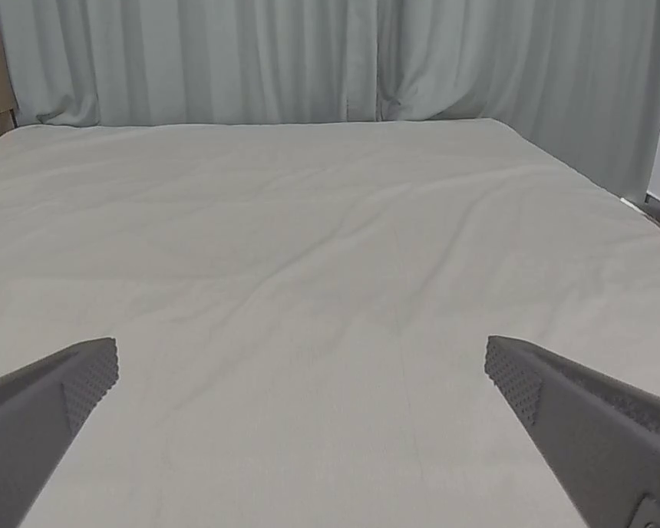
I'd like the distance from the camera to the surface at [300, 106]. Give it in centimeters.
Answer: 140.8 cm from the camera.
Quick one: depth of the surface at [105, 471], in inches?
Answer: Around 13.7 in.
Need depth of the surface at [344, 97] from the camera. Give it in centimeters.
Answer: Approximately 136.6 cm.
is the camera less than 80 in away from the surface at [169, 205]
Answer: Yep
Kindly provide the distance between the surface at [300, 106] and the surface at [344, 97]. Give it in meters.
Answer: It comes to 0.176 m.
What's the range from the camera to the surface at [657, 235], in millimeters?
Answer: Approximately 697 mm.
